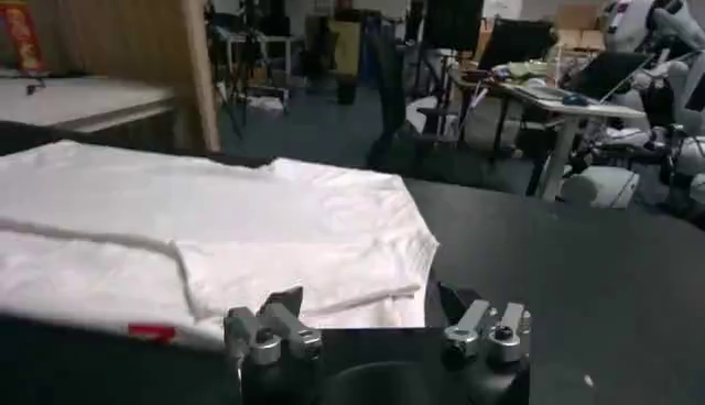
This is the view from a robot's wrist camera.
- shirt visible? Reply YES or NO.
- YES.
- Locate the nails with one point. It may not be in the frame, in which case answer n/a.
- n/a
